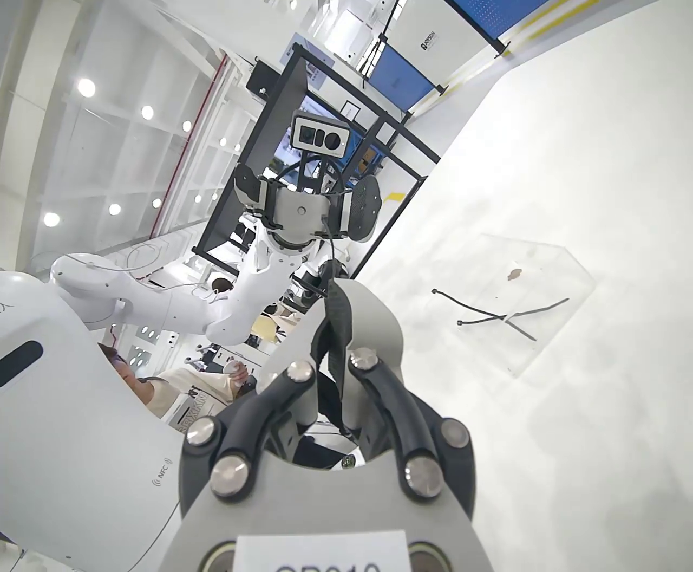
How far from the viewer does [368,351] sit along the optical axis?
0.082 meters

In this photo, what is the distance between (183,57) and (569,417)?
15.440 feet

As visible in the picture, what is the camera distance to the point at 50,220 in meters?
2.676

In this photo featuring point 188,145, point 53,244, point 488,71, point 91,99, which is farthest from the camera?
point 188,145

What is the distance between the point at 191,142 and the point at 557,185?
489.7 centimetres

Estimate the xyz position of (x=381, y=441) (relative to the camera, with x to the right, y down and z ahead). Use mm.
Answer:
(12, 43, 74)

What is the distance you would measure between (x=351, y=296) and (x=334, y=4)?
19.562ft

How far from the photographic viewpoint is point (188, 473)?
6.3cm

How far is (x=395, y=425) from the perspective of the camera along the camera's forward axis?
68mm

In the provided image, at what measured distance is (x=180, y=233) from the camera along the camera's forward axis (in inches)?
182.00

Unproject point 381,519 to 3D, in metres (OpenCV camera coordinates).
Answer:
(0.009, 0.049, 0.055)

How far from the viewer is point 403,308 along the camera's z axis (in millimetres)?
392

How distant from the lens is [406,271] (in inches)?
17.37

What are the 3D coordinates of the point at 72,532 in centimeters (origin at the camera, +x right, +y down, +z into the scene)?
(-29.2, 27.0, 25.8)

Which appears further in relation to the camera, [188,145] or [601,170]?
[188,145]

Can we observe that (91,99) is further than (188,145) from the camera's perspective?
No

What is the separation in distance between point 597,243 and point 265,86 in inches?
133.66

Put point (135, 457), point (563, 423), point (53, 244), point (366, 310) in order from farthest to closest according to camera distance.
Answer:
1. point (53, 244)
2. point (135, 457)
3. point (563, 423)
4. point (366, 310)

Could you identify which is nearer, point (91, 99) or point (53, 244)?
point (91, 99)

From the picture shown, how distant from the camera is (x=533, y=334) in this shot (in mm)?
201

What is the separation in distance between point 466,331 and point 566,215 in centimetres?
14.0

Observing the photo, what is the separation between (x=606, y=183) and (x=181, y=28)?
439.6 cm

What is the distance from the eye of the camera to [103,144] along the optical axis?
2.801 meters
